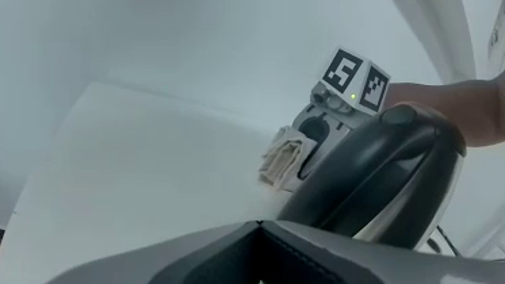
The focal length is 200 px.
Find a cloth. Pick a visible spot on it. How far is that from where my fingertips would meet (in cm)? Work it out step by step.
Where the fingertips would meet: pixel (277, 220), depth ≈ 11.0 cm
Cloth: pixel (290, 149), depth ≈ 26.0 cm
Ahead = object depth - fingertip depth = 26.0 - 11.0 = 15.0 cm
Right of the fingertips ≈ 2.6 cm
Down from the fingertips ≈ -2.4 cm
Total distance = sqrt(ahead^2 + right^2 + down^2) = sqrt(15.0^2 + 2.6^2 + (-2.4)^2) = 15.4 cm
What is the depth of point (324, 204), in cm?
12.9
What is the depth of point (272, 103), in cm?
58.4
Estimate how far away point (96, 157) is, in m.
0.217
